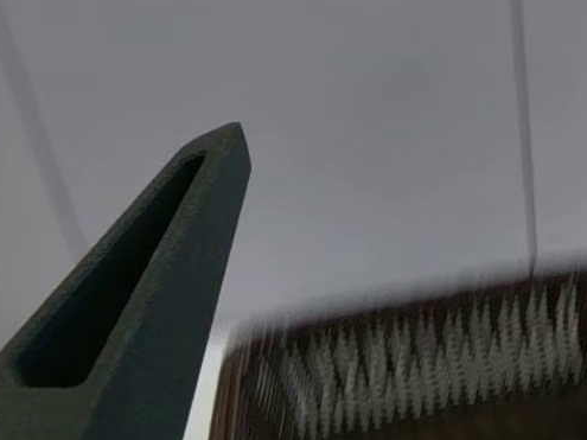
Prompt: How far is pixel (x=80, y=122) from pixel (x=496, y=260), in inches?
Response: 15.0 inches

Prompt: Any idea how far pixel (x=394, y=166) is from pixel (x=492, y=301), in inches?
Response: 6.9 inches

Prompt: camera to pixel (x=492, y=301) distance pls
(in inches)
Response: 21.7 inches

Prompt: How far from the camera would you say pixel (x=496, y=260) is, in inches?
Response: 28.4 inches

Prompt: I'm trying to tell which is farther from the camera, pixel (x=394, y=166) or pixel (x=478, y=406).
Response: pixel (x=394, y=166)

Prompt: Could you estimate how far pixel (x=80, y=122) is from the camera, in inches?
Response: 26.2 inches

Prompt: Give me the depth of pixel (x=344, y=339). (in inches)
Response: 22.3 inches

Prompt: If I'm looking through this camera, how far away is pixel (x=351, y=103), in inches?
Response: 25.5 inches

